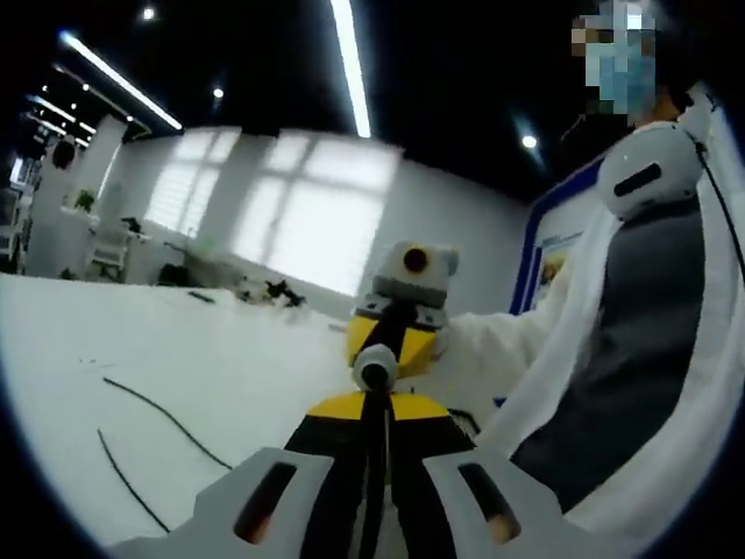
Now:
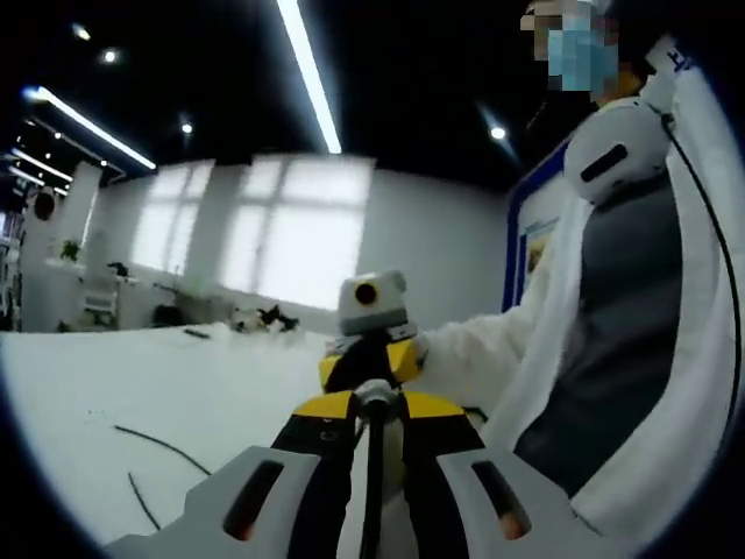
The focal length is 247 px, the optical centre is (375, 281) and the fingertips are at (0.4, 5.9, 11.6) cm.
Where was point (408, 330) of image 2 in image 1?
[436, 318]
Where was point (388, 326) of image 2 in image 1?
[420, 303]
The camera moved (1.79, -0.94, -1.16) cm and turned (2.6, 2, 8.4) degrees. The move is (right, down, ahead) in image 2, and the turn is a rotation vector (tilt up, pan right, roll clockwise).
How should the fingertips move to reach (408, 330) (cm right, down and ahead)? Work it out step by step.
Same point in image 1: (436, 318)
Lens distortion: too large to triangulate
Depth by eye: about 24.0 cm
Right of the camera = (x - centre x) * depth / focal length = (408 - 375) * 24.0 / 247 = 3.2 cm
Down from the camera = (y - centre y) * depth / focal length = (330 - 281) * 24.0 / 247 = 4.8 cm
Offset = (right, down, depth) - fingertips = (3.2, 4.8, 24.0) - (0.4, 5.9, 11.6) = (2.8, -1.1, 12.4) cm
Between the fingers? no
